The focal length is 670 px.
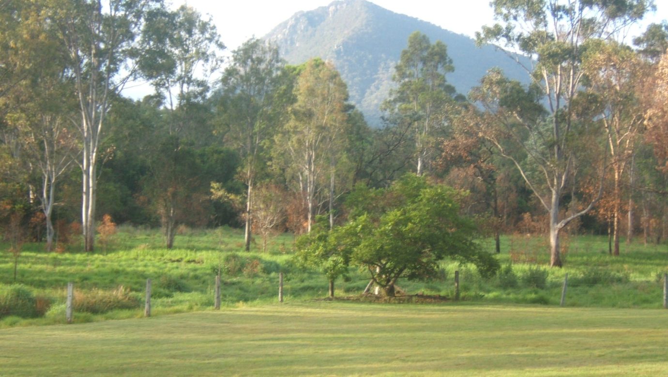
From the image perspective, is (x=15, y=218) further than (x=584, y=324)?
Yes

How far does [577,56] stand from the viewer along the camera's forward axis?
36781mm

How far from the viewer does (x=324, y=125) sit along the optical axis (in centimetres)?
4516

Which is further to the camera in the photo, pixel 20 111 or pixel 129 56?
pixel 129 56

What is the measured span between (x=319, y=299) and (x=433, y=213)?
198 inches

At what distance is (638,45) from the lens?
1914 inches

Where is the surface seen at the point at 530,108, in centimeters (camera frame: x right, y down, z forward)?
(1125, -456, 3812)

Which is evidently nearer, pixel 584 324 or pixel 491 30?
pixel 584 324

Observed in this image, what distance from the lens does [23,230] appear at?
1502 inches

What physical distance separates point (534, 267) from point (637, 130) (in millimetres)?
10097

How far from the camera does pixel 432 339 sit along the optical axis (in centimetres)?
1352

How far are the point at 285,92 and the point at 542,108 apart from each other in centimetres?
1858

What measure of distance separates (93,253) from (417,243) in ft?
71.3

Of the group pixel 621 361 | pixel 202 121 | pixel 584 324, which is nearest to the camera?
pixel 621 361

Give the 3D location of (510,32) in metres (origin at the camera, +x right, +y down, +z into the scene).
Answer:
(10.24, -9.00, 38.50)

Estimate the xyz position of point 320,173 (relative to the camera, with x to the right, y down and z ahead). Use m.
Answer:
(-0.98, -1.05, 47.34)

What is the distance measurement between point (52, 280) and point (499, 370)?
835 inches

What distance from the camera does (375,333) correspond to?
14453 millimetres

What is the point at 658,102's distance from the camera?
2397 centimetres

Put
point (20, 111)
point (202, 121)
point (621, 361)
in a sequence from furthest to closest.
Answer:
point (202, 121)
point (20, 111)
point (621, 361)

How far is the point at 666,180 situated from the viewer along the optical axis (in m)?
45.8

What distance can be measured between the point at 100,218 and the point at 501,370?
4222cm

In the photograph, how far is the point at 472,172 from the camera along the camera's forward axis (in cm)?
4356
